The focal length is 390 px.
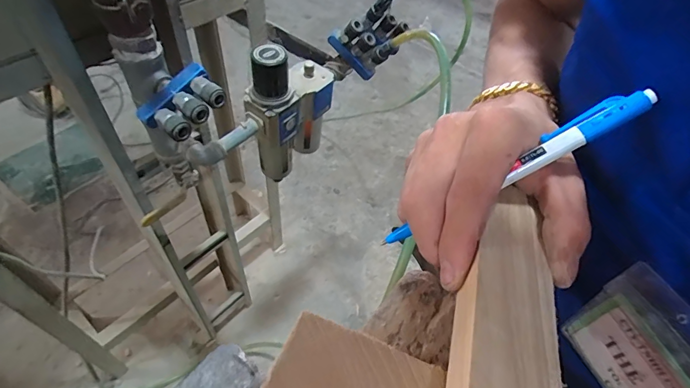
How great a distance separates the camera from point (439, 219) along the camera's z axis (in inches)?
7.28

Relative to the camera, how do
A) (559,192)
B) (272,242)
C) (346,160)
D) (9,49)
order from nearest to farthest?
(559,192)
(9,49)
(272,242)
(346,160)

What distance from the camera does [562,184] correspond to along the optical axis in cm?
18.9

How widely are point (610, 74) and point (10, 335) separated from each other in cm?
154.3

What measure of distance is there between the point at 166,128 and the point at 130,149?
142.8 cm

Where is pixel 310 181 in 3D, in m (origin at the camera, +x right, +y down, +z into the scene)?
(-0.140, -0.051, 1.577)

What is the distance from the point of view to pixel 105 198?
1494 millimetres

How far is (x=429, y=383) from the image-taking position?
15.0cm

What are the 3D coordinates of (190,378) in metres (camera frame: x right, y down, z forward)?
(-0.074, 0.088, 0.187)

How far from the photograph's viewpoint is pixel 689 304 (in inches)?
7.34

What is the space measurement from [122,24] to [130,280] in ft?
3.56

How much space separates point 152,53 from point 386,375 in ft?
1.52

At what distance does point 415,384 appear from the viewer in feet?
0.49

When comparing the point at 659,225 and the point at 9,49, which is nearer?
the point at 659,225

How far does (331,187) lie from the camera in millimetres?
1559

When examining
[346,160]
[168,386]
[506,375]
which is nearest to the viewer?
[506,375]

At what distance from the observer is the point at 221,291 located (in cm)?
129.7

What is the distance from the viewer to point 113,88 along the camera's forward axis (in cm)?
190.2

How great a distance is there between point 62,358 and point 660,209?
1.45 metres

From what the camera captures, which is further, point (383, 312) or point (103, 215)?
point (103, 215)

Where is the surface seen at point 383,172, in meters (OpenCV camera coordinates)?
(0.158, -0.088, 1.611)

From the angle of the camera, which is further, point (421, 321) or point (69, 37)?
point (69, 37)

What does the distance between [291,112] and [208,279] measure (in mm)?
857
